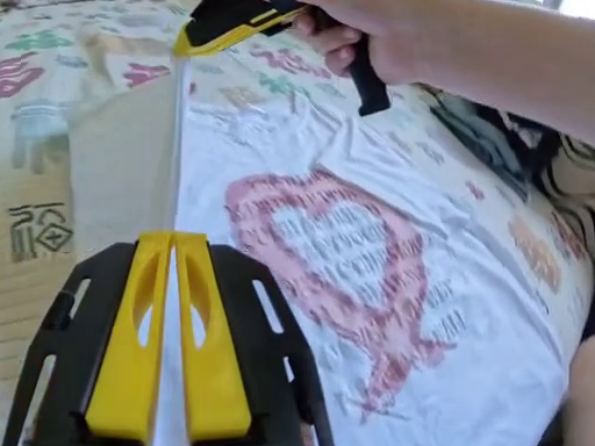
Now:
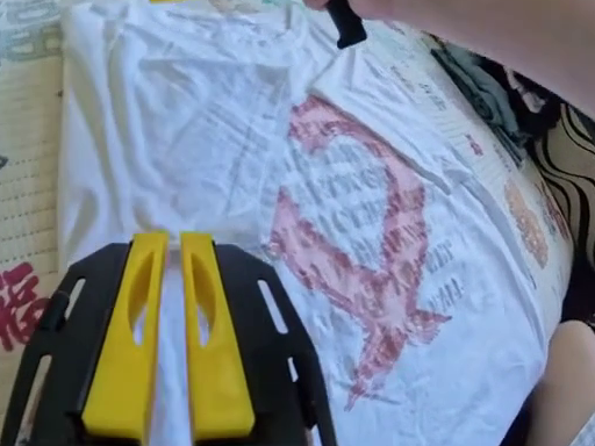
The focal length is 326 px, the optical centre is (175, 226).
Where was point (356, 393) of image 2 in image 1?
[367, 409]
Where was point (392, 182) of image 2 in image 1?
[390, 235]
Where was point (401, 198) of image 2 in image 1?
[400, 247]
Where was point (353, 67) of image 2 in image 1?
[352, 141]
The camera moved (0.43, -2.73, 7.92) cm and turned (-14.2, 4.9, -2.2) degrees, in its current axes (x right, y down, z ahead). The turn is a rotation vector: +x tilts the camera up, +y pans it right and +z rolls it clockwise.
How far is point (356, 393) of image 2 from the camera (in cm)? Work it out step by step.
Match in image 1: (367, 409)
Lens distortion: too large to triangulate
Depth ≈ 24.0 cm
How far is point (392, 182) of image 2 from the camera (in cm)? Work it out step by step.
Match in image 1: (390, 235)
Lens distortion: too large to triangulate
Depth ≈ 37.4 cm
